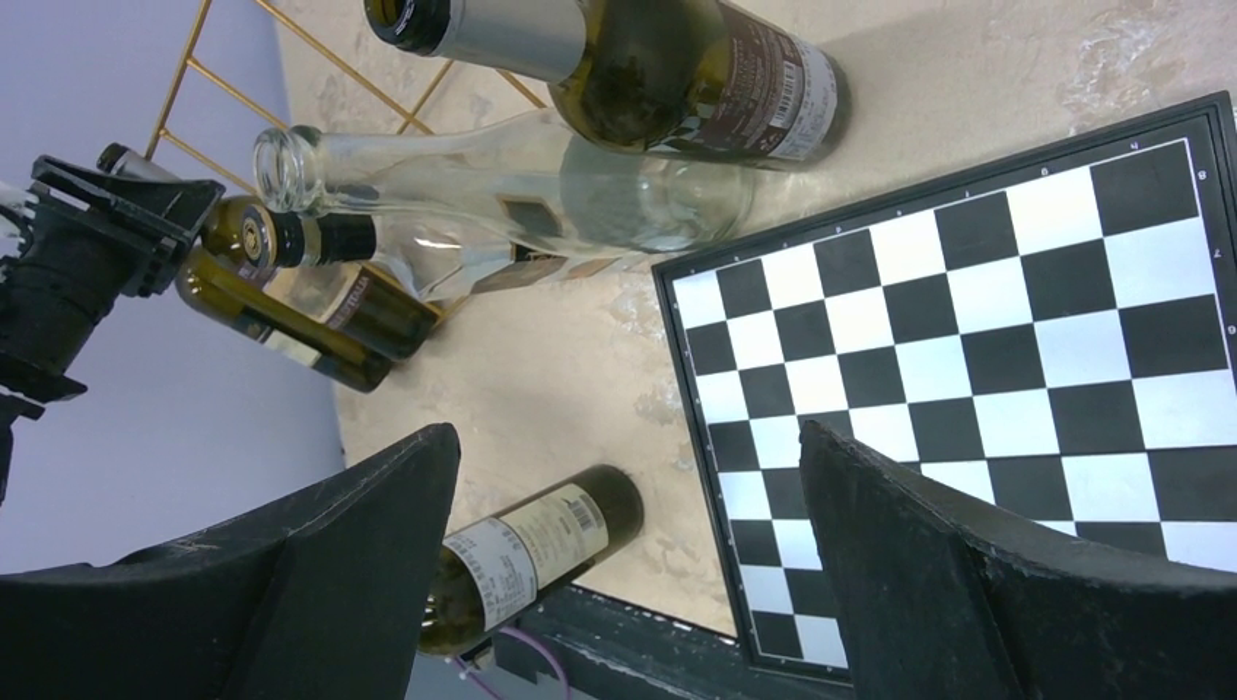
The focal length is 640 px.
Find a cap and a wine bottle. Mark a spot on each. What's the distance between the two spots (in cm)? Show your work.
Cap: pixel (285, 241), depth ≈ 28.1 cm
Wine bottle: pixel (512, 178), depth ≈ 29.3 cm
Difference across the image ≈ 10.4 cm
Depth difference = 29.3 - 28.1 = 1.2 cm
Straight-line distance = √(difference across the image² + depth difference²) = √(10.4² + 1.2²) = 10.5 cm
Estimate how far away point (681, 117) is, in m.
0.26
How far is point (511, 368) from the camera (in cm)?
61.3
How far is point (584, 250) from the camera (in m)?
0.34
